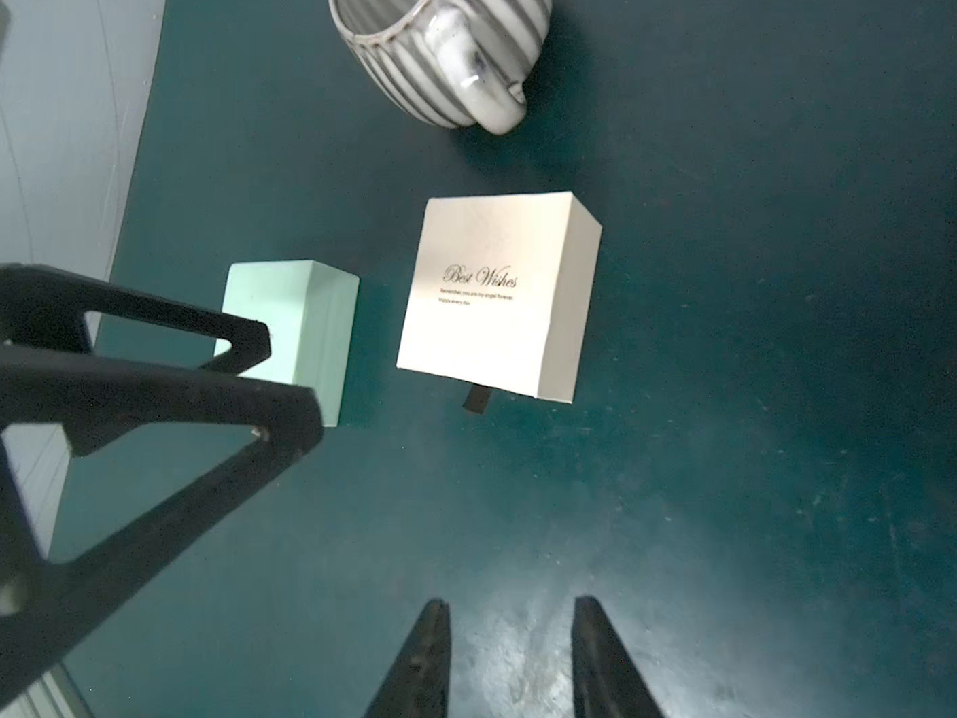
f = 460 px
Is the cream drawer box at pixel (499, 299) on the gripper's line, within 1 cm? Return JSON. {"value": false}
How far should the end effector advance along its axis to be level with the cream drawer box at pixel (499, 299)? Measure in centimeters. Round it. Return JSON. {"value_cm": 13}
